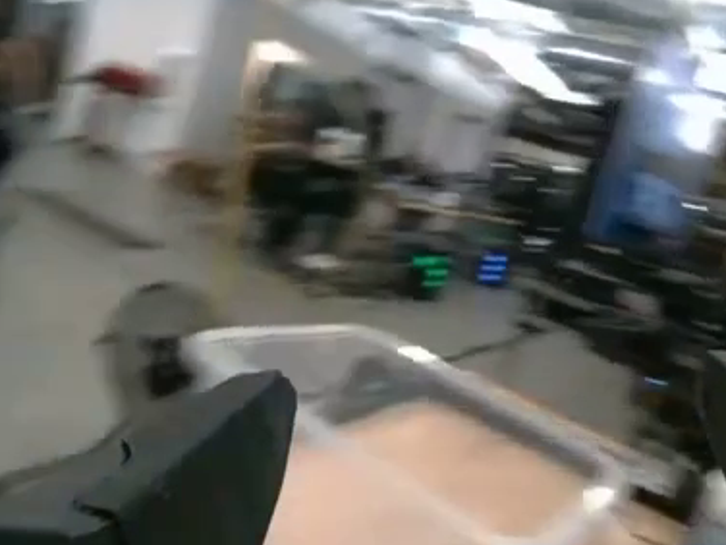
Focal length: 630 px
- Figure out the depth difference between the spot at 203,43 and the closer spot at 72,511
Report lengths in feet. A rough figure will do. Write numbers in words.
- fifteen feet
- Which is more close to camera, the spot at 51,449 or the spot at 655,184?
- the spot at 655,184
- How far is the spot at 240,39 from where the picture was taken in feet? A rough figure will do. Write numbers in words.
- fifteen feet
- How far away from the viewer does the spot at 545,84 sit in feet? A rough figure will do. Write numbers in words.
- fifteen feet
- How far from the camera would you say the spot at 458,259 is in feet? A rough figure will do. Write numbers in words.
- sixteen feet
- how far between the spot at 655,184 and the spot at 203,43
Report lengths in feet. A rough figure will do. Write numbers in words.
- thirteen feet
